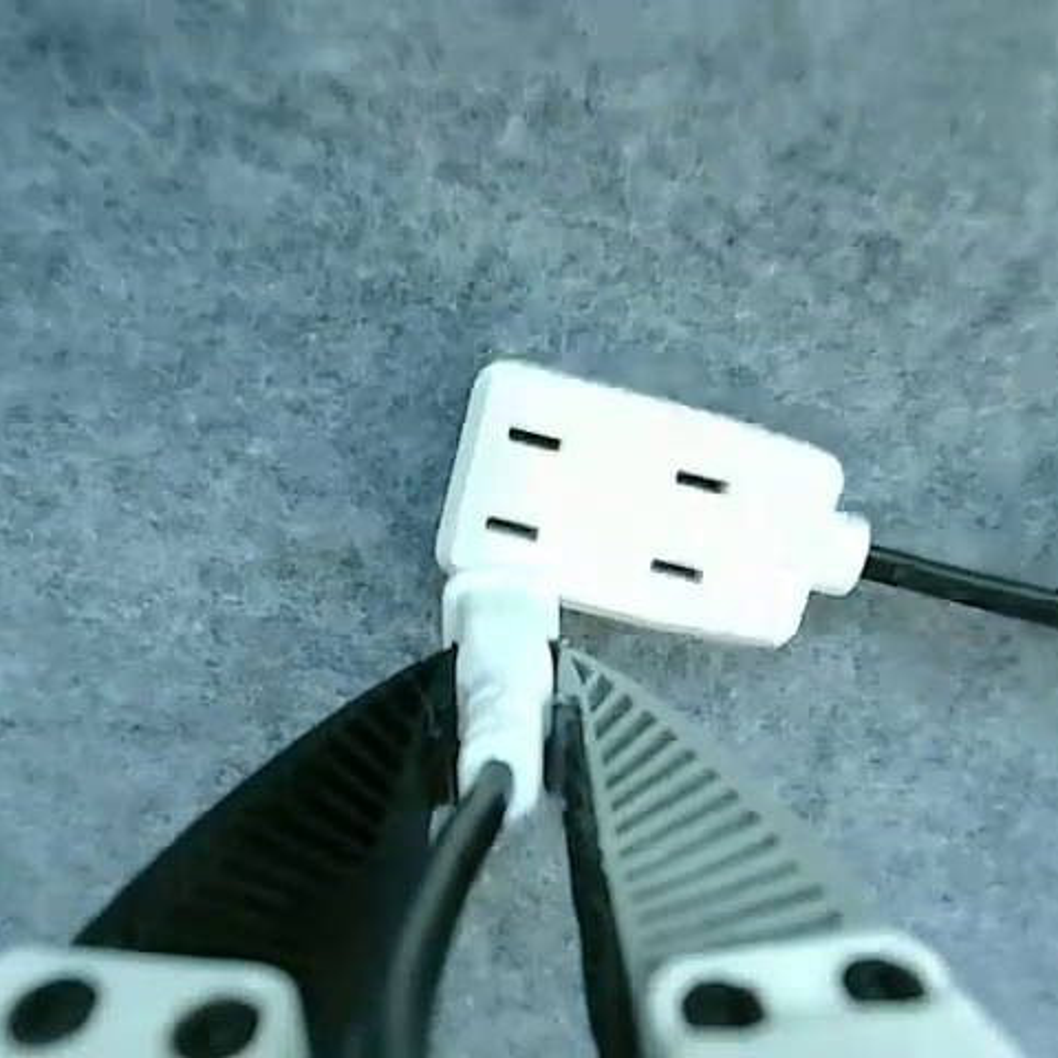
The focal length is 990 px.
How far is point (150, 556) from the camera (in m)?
0.15
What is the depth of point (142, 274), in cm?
13.5
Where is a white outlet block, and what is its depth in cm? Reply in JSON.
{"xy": [649, 512], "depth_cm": 13.8}
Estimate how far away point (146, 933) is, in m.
0.08
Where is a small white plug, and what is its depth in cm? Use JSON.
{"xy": [501, 662], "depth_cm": 12.4}
